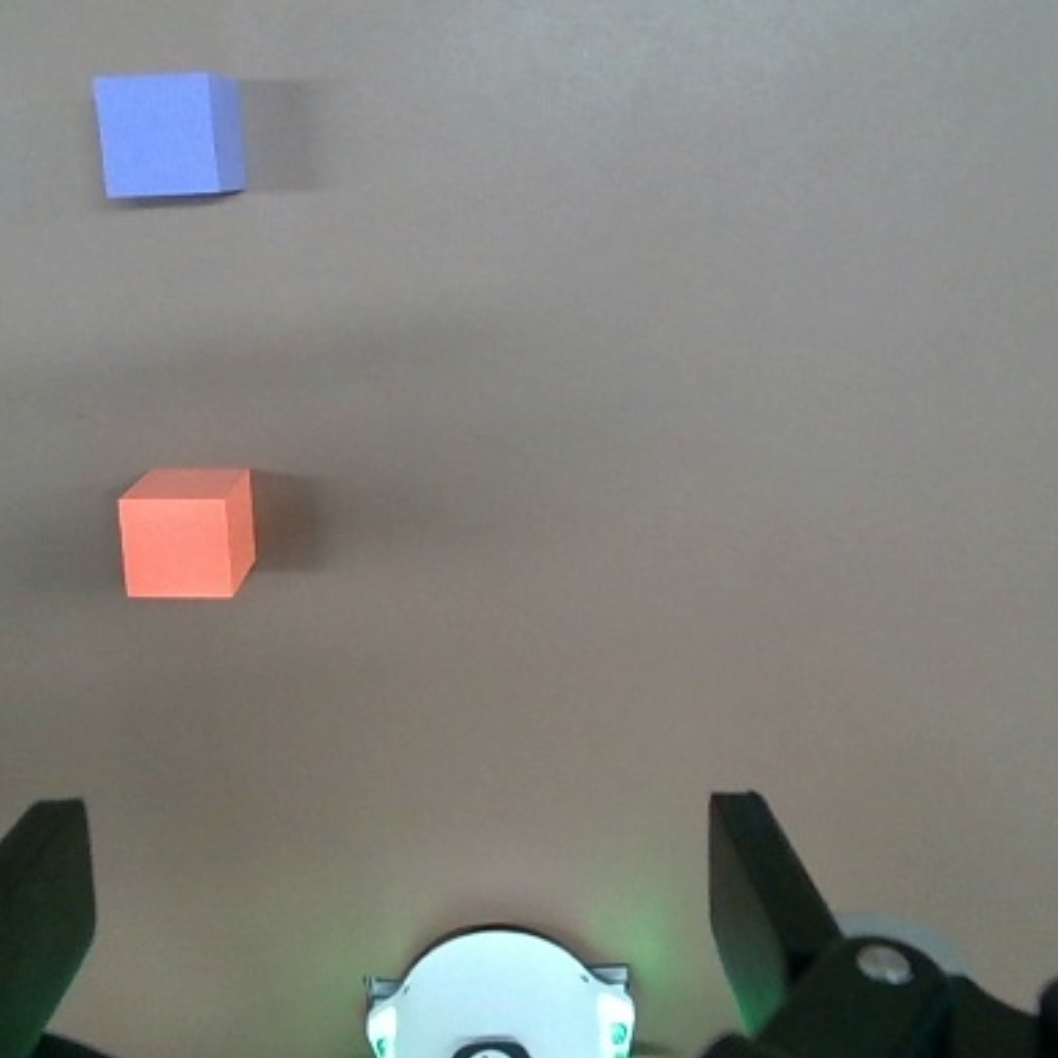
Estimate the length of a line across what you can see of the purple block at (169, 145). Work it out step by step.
Actual span ~ 6.2 cm
Opposite edges: (167, 75), (172, 200)
Span in the image = sqrt((172 - 167)**2 + (200 - 75)**2) = 125 px
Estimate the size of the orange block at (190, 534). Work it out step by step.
Actual span ~ 7.8 cm
Opposite edges: (120, 534), (256, 534)
Span in the image = 256 - 120 = 136 px
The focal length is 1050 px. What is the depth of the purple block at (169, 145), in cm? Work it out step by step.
Distance from the camera = focal length * actual span / span in the image = 1050 * 6.2 / 125 = 52.1 cm
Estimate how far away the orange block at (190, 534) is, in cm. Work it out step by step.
Distance from the camera = focal length * actual span / span in the image = 1050 * 7.8 / 136 = 60.2 cm
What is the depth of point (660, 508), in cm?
64.5
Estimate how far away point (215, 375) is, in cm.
63.1
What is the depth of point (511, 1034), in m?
0.658
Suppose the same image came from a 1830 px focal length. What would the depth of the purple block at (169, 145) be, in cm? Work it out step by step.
Distance from the camera = focal length * actual span / span in the image = 1830 * 6.2 / 125 = 90.8 cm
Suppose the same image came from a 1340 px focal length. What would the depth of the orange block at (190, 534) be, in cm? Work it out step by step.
Distance from the camera = focal length * actual span / span in the image = 1340 * 7.8 / 136 = 76.9 cm
